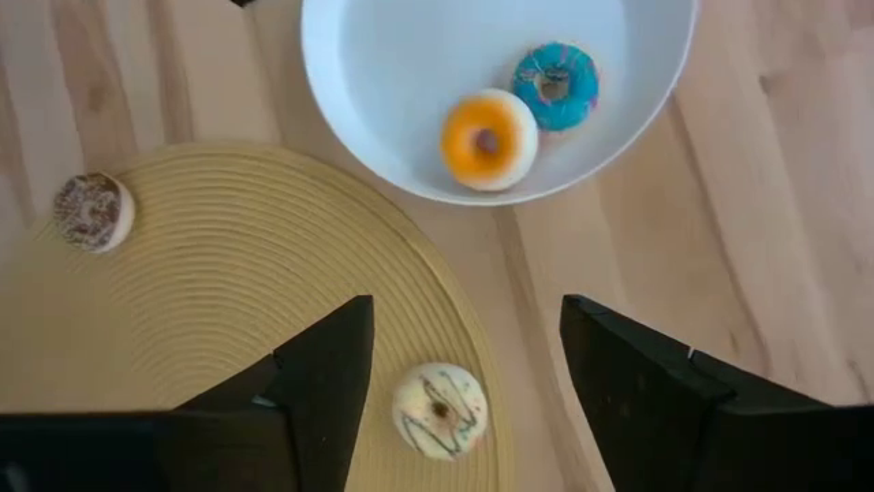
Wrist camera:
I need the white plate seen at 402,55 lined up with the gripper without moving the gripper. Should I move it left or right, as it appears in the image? right
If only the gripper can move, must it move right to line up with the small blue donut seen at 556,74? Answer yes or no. Yes
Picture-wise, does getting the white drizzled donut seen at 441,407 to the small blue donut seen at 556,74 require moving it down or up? up
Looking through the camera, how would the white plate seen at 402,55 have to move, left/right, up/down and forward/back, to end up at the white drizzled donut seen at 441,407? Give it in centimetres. right 2.2, down 18.9, back 2.2
